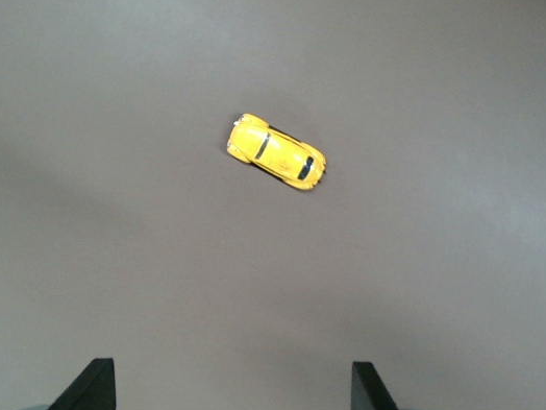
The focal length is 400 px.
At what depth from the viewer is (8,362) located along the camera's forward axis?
1.589 ft

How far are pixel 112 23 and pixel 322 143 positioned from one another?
26.0cm

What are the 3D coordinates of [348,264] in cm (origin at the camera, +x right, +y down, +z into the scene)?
(8.6, 6.8, 45.9)

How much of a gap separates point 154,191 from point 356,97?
0.804 ft

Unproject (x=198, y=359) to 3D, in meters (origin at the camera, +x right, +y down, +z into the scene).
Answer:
(-0.090, 0.187, 0.478)

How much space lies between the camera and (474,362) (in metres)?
0.469

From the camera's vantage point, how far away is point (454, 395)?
474mm

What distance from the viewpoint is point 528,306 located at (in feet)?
1.508

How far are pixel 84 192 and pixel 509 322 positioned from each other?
510 millimetres

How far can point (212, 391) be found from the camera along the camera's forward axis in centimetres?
48.2

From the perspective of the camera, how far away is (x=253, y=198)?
454 millimetres

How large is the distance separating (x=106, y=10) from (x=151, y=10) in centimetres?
4.9

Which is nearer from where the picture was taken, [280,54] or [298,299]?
[280,54]

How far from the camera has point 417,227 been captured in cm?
45.2

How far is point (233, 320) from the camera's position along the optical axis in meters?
0.471

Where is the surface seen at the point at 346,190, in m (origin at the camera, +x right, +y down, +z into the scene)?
(0.081, -0.016, 0.450)

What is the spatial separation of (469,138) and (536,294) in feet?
0.642

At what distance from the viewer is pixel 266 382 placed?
47.9cm

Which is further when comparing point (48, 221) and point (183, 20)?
point (48, 221)

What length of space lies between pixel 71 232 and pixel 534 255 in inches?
20.79

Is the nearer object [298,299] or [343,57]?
[343,57]
